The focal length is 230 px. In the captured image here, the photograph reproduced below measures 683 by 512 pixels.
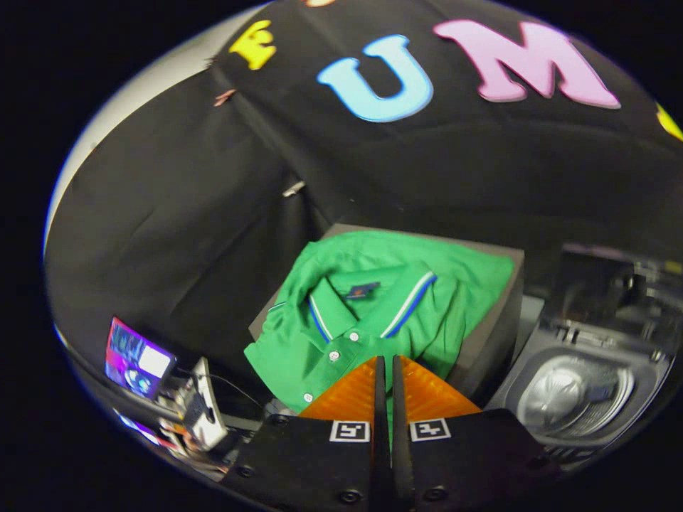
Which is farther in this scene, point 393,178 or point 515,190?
point 393,178

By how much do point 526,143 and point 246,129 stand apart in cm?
113.6

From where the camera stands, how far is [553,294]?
0.300 metres

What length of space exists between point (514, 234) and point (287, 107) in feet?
3.337

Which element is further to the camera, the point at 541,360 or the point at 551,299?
the point at 551,299

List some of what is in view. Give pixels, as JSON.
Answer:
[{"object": "green collared polo shirt", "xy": [366, 306]}, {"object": "grey top-loading washing machine", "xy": [583, 387]}]

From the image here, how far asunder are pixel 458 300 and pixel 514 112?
0.561 meters

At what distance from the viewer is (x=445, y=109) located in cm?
43.7

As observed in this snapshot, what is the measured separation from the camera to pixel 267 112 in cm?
78.3

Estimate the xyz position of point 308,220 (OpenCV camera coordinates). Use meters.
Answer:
(-0.168, -0.202, 1.121)

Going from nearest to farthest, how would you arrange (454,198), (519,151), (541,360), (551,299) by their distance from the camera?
(541,360) → (551,299) → (519,151) → (454,198)

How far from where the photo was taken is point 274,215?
3.333 feet

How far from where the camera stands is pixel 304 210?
3.618ft

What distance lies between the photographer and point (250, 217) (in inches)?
37.23

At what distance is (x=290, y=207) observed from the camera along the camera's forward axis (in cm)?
105.9

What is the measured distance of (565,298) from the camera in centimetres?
27.1

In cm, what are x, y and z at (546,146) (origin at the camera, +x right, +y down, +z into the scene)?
(49.3, -33.4, 33.0)

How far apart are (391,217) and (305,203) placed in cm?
43.3
